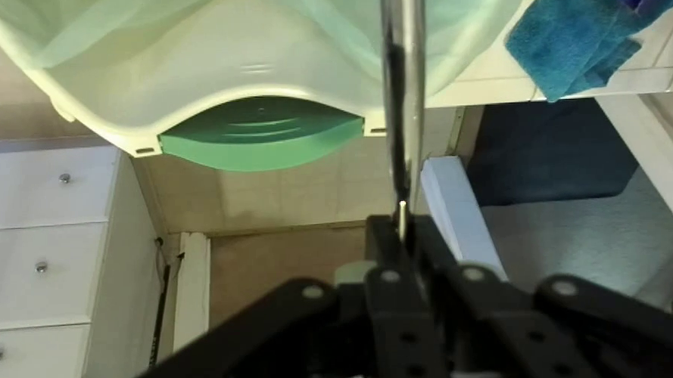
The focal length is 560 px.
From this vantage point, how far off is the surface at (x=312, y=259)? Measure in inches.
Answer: about 94.2 in
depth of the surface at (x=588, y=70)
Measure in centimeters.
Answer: about 61.2 cm
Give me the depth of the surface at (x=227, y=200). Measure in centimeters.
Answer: about 221.0 cm
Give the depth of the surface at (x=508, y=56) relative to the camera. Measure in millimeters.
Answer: about 597 mm
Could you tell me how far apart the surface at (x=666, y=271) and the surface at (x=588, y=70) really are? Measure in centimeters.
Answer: about 271.5 cm
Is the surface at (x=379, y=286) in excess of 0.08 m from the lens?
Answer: yep
